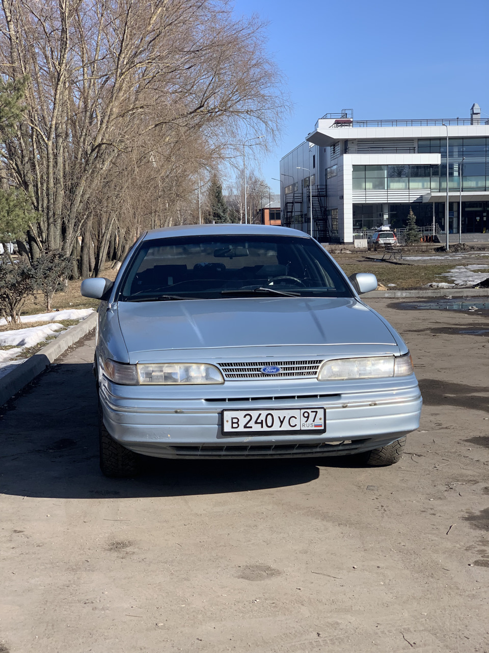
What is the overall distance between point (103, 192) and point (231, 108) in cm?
568

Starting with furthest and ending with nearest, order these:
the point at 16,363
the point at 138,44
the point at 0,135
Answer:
the point at 138,44 → the point at 0,135 → the point at 16,363

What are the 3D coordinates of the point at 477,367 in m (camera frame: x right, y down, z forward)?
(2.65, 0.46, 8.29)

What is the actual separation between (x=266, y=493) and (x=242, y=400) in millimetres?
763

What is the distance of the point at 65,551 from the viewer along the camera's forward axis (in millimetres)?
3559

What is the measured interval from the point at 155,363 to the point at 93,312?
11.2 meters

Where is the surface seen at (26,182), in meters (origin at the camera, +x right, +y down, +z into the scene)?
(-6.50, -4.28, 21.69)

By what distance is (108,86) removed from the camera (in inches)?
876

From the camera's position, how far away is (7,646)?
269cm

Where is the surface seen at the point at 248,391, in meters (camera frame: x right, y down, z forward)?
(0.02, 0.35, 3.86)

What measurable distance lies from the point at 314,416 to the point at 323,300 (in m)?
1.34

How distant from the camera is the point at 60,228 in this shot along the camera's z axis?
22656 mm

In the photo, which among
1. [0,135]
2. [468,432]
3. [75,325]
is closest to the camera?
[468,432]

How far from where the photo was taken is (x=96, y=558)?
3465mm

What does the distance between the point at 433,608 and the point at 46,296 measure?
14.6m

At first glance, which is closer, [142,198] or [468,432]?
[468,432]

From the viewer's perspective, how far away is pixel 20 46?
64.0 feet

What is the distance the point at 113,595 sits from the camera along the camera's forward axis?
3.08 metres

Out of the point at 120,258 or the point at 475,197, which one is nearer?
the point at 120,258

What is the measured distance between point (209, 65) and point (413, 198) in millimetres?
57487

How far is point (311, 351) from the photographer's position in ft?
13.1

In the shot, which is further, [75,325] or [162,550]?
[75,325]

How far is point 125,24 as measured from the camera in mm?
19641
